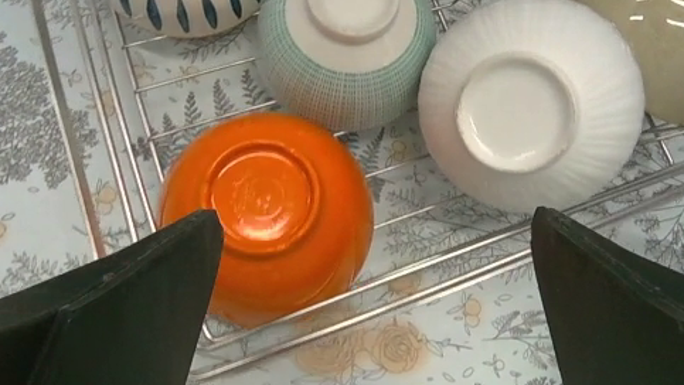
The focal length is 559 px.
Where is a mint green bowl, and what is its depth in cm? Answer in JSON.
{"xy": [347, 31], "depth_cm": 28.2}
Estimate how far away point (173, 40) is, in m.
0.36
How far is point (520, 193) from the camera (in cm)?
26.6
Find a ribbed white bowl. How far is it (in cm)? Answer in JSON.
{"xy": [533, 102], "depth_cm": 24.8}
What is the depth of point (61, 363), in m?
0.08
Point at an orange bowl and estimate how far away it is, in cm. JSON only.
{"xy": [266, 208], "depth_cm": 25.5}
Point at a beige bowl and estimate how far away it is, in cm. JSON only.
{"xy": [663, 17], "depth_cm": 27.9}
